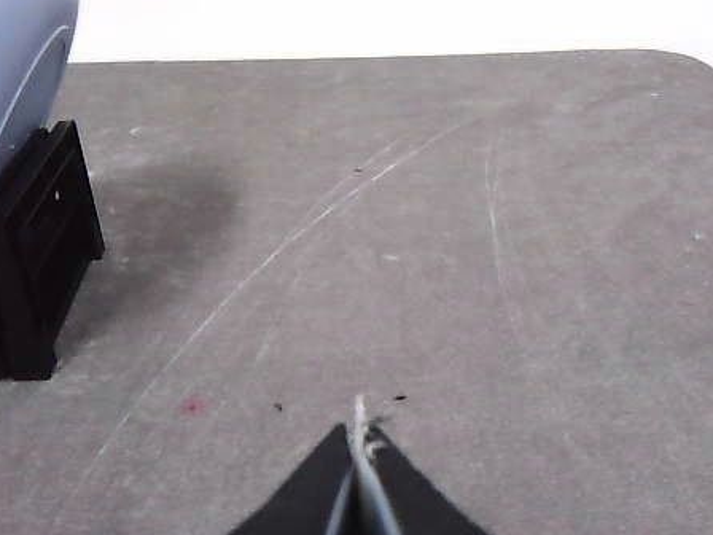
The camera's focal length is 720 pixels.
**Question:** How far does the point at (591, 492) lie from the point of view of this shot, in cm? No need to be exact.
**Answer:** Its depth is about 27 centimeters.

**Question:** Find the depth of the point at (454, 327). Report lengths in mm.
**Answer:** Somewhere near 356 millimeters.

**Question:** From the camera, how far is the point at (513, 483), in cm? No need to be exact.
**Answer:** It's roughly 27 centimeters from the lens.

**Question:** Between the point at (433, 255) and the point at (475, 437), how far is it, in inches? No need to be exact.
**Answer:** Estimated: 6 inches.

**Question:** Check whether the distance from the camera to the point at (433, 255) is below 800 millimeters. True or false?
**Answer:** true

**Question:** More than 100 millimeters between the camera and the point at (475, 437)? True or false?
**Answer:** true

